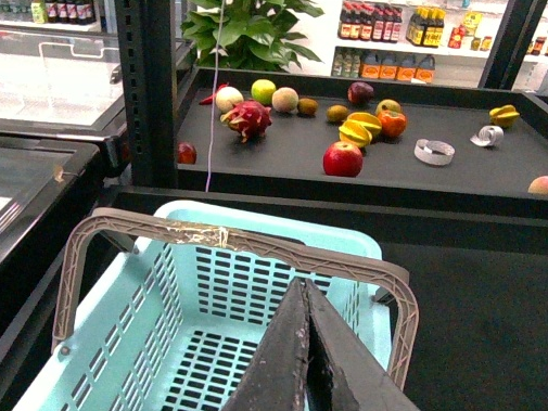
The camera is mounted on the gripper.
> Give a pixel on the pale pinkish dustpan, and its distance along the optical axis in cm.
No pale pinkish dustpan in view.
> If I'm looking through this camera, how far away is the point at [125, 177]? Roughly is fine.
86 cm.
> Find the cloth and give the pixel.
Cloth not visible.
